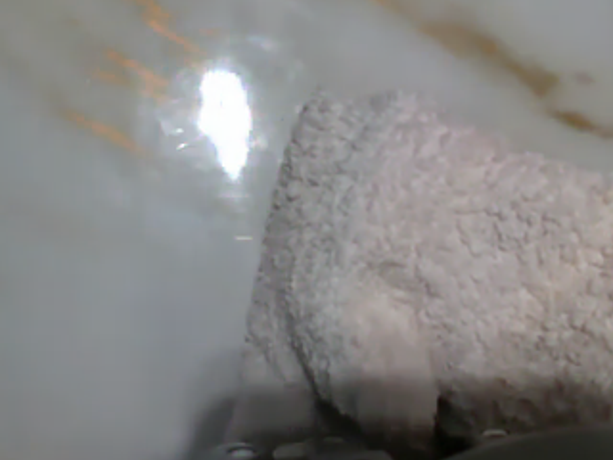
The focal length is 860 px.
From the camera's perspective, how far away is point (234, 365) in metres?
0.243

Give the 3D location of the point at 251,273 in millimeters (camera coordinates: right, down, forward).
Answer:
(-15, 12, 244)

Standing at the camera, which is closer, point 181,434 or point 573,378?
point 573,378

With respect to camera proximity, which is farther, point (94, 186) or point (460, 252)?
point (94, 186)

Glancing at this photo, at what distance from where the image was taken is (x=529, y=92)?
0.253m

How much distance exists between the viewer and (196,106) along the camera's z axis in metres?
0.244

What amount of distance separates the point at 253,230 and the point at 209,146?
2.7 cm

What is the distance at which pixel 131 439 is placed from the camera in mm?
239

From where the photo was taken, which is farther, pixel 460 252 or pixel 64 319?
pixel 64 319

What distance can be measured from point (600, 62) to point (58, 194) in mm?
159

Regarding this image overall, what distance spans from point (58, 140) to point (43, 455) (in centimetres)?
8.8

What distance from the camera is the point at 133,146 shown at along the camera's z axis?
242mm

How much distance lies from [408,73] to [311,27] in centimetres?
3.1

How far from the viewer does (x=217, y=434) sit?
241mm

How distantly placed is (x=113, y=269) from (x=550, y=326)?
0.121m

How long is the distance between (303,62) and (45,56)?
0.242ft

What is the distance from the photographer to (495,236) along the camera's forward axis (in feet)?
0.590

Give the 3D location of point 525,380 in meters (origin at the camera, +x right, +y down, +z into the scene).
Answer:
(0.043, 0.030, 0.177)

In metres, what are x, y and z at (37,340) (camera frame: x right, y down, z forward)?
(-0.075, 0.031, 0.238)

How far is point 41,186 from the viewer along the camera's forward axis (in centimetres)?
24.0

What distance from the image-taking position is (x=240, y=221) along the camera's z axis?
9.62 inches
